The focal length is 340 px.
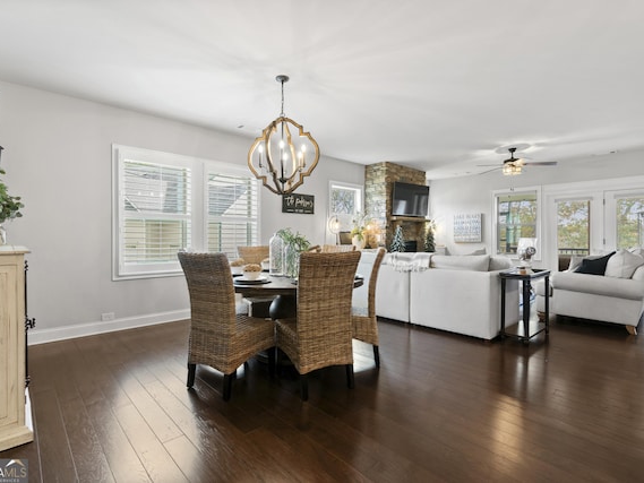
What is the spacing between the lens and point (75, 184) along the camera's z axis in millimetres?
3835

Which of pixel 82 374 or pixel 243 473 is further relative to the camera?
pixel 82 374

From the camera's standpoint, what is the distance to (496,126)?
4.83 m

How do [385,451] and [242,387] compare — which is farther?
[242,387]

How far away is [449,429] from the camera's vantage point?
203cm

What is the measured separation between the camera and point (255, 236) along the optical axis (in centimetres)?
547

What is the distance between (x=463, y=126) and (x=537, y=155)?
2.74m

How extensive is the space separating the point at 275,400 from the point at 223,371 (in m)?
0.42

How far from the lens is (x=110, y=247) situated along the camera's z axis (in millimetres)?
4095

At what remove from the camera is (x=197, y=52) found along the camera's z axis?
289 centimetres

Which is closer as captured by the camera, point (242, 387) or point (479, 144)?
point (242, 387)

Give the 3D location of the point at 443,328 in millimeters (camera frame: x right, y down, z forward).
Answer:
(1423, 1026, 4060)

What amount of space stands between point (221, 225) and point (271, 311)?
2.33 meters

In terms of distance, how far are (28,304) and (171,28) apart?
124 inches

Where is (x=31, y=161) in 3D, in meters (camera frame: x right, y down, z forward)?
(-3.04, -0.84, 3.55)

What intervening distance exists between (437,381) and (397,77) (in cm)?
280

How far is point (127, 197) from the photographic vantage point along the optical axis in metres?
4.24

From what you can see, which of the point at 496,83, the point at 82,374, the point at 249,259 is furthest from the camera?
the point at 249,259

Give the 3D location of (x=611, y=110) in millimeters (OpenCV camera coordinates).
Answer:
(3522, -1596, 4222)

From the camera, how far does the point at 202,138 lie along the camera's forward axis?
488 centimetres

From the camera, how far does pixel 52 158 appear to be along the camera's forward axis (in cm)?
368

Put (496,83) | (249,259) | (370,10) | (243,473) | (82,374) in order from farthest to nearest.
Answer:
(249,259)
(496,83)
(82,374)
(370,10)
(243,473)

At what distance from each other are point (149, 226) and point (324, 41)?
10.3 ft
